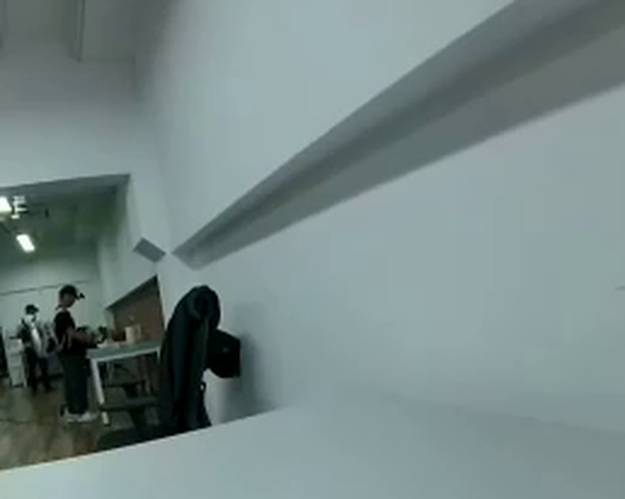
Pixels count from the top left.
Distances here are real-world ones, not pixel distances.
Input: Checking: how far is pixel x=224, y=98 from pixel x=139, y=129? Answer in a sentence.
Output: Going straight from pixel x=224, y=98 to pixel x=139, y=129 covers 1.40 m.
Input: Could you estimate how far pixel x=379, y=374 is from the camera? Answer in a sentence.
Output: The z-distance from the camera to pixel x=379, y=374 is 1.21 m.
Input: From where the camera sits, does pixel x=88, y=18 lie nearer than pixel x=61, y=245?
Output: yes
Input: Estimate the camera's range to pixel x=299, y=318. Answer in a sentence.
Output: In camera coordinates, pixel x=299, y=318 has a depth of 1.57 m.
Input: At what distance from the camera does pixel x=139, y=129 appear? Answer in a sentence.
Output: Pixel x=139, y=129 lies at roughly 2.64 m from the camera.
